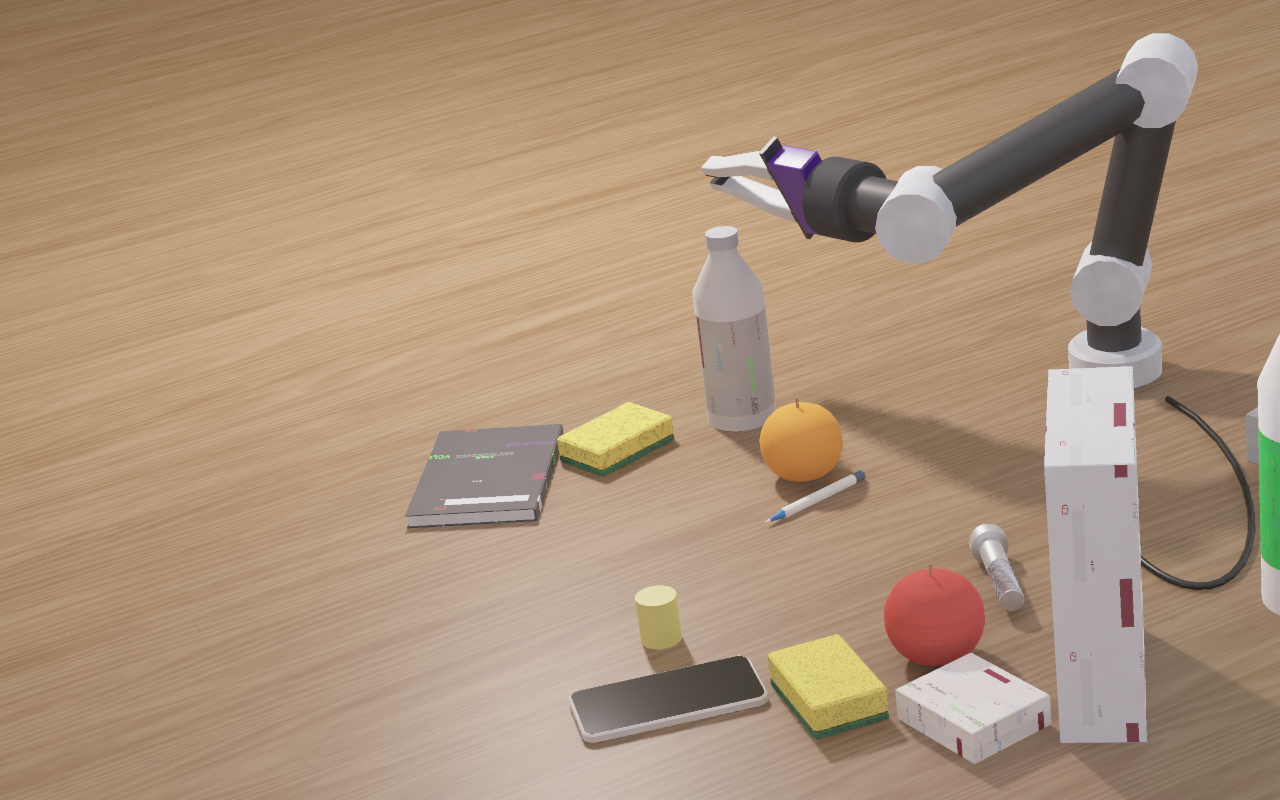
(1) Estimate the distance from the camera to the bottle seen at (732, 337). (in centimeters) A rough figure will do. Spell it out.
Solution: Two hundred thirty-two centimetres
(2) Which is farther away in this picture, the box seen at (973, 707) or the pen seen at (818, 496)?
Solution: The pen
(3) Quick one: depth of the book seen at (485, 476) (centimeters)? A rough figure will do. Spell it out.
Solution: Two hundred thirty-one centimetres
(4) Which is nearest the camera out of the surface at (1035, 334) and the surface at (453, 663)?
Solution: The surface at (453, 663)
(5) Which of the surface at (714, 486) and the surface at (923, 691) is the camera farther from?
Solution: The surface at (714, 486)
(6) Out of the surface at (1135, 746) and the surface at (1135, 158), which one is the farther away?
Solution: The surface at (1135, 158)
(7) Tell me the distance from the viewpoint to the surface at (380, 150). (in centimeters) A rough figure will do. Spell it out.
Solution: Three hundred twenty-seven centimetres
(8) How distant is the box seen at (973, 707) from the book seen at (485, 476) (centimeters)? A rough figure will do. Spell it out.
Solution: Sixty-four centimetres
